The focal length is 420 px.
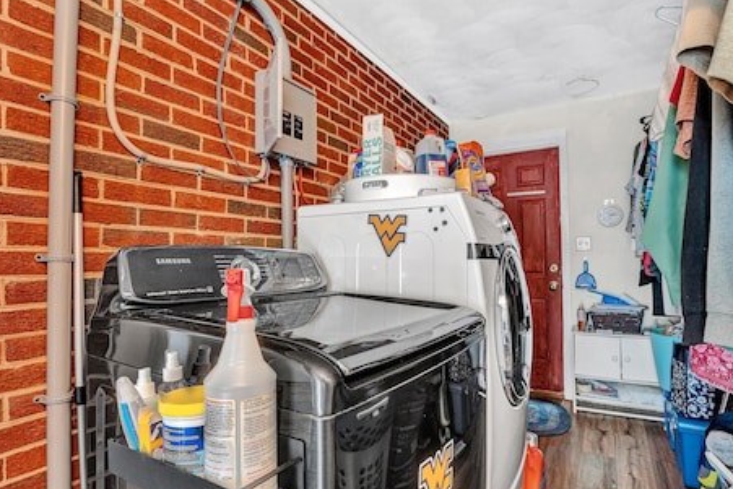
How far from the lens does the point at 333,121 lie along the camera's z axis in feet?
7.55

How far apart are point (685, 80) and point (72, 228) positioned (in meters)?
1.67

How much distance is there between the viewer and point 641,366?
296cm

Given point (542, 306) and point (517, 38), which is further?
point (542, 306)

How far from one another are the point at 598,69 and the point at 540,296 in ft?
5.93

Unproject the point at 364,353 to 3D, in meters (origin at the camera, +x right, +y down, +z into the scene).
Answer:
(0.00, 0.19, 0.70)

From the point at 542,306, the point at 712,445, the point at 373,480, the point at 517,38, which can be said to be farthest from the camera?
the point at 542,306

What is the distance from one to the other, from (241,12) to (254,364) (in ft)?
5.31

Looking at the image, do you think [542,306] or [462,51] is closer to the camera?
[462,51]

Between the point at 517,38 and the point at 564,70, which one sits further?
the point at 564,70

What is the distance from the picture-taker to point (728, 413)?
70.3 inches

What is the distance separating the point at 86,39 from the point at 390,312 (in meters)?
1.15

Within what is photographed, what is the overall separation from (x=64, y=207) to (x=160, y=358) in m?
0.54

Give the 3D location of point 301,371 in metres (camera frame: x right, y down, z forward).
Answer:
(-0.10, 0.20, 0.62)

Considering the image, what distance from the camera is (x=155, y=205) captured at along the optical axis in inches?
53.6

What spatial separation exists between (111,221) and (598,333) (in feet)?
10.6

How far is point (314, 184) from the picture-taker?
7.01 feet

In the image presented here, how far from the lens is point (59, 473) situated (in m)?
0.99

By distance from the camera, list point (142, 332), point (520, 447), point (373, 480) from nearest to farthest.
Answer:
point (373, 480) → point (142, 332) → point (520, 447)

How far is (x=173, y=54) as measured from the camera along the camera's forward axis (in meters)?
1.48

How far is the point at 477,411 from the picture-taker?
112cm

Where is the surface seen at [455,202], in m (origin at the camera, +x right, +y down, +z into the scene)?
(0.30, -0.13, 1.40)

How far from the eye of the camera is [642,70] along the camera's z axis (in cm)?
299
